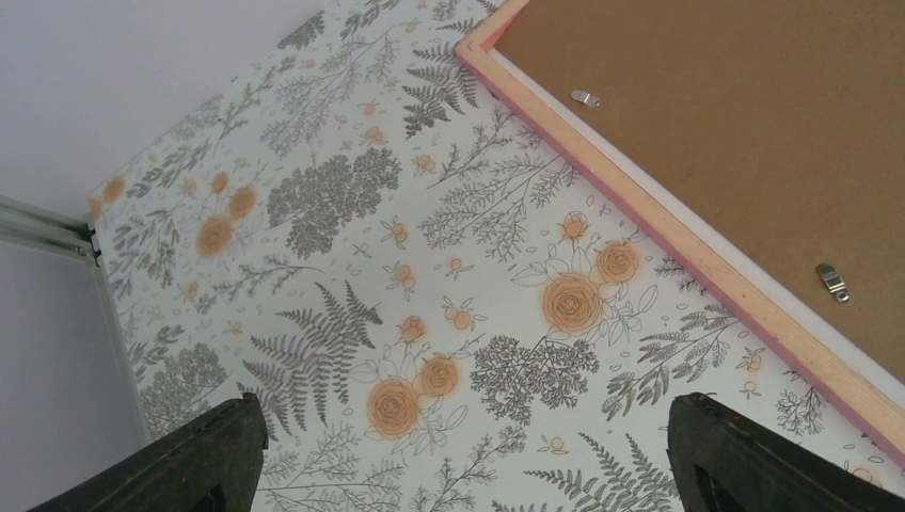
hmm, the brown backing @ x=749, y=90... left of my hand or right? right
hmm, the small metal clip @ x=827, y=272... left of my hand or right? right
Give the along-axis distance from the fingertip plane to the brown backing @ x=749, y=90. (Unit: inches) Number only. 10.5
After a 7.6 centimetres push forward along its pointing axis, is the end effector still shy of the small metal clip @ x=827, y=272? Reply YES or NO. YES
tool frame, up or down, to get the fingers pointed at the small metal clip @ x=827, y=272 down
